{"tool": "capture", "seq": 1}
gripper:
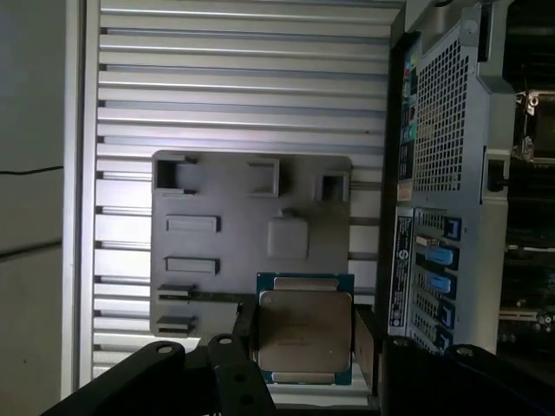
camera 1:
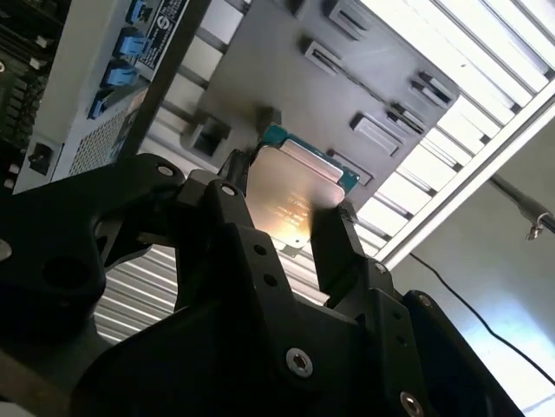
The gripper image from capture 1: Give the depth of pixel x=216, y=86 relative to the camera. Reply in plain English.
The range from the camera to pixel x=216, y=86 is 0.378m.

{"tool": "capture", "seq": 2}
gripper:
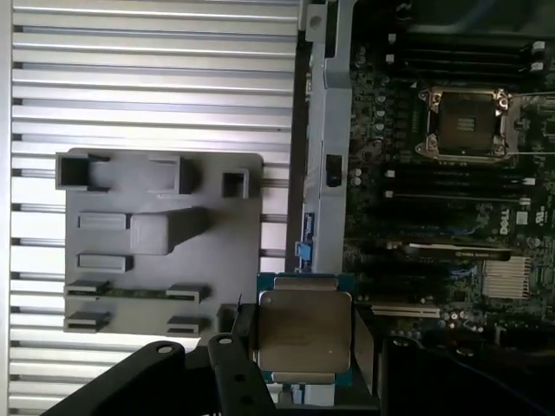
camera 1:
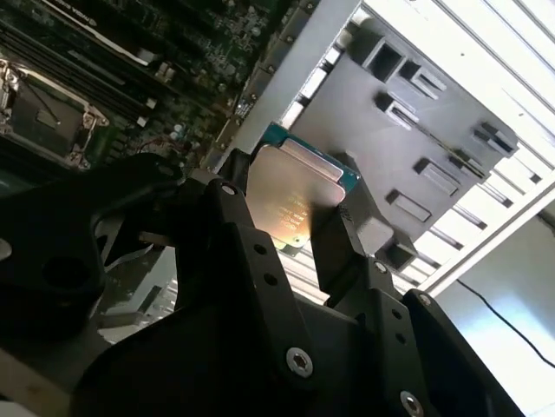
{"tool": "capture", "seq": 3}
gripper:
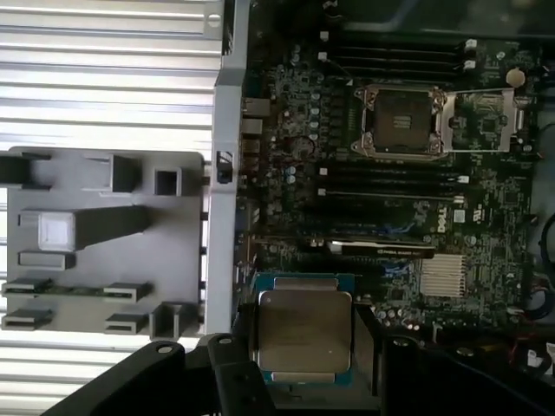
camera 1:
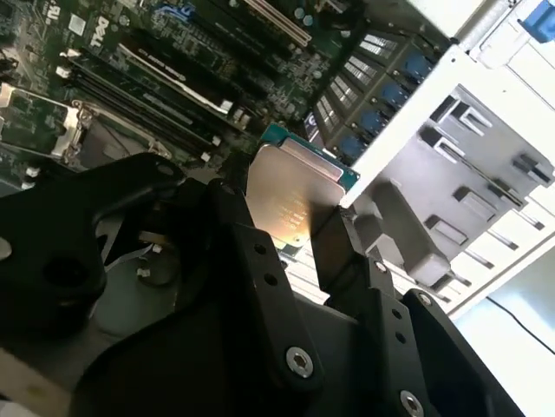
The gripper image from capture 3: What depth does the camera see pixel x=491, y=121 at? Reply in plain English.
Seen from the camera, pixel x=491, y=121 lies at a depth of 0.357m.

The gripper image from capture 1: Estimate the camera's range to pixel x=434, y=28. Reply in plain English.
From where the picture was taken, pixel x=434, y=28 is about 0.305m away.

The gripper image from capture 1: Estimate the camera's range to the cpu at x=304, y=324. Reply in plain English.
In camera coordinates, the cpu at x=304, y=324 has a depth of 0.156m.

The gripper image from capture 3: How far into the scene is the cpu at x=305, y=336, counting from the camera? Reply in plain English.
Relative to the camera, the cpu at x=305, y=336 sits at a depth of 0.156m.

